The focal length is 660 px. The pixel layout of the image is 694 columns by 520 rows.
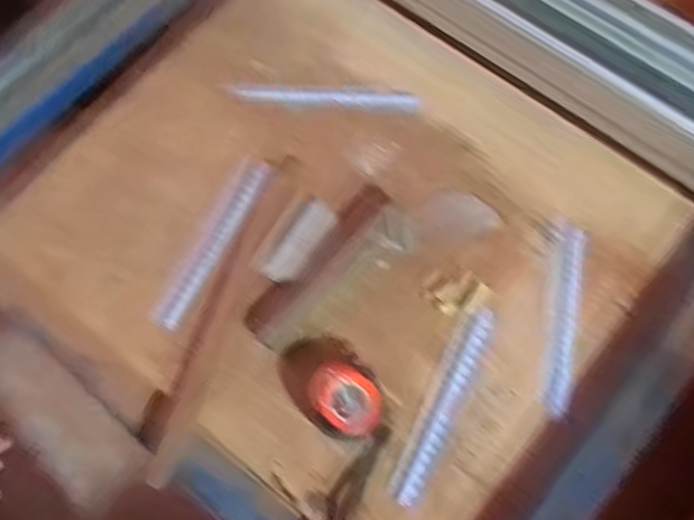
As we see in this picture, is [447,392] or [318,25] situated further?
[318,25]

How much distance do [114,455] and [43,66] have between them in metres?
0.906

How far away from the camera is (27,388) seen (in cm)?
131.1

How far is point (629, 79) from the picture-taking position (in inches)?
36.37

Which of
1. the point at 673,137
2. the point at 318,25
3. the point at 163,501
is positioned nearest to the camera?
the point at 318,25

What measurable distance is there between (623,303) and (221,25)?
1.615 feet

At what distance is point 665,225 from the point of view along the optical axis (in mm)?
686

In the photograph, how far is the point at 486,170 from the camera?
69.1 cm

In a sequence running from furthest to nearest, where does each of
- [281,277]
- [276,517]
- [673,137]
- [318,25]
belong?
1. [673,137]
2. [318,25]
3. [281,277]
4. [276,517]

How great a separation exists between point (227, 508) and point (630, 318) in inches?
15.46

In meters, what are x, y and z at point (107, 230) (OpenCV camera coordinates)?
(-0.233, -0.030, 0.614)

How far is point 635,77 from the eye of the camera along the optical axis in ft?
3.021

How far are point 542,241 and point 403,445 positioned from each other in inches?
9.52

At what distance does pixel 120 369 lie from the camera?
0.579m

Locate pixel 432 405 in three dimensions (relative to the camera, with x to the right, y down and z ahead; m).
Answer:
(0.073, 0.129, 0.589)

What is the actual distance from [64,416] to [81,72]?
2.831 ft

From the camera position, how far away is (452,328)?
2.025 ft

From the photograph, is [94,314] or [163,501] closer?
[94,314]

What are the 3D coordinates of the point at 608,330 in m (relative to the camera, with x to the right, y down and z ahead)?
(0.231, 0.066, 0.639)

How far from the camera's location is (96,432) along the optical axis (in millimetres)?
1325

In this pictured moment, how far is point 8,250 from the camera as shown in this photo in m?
0.602

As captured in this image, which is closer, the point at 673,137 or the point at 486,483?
the point at 486,483

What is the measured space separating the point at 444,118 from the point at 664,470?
1096 millimetres
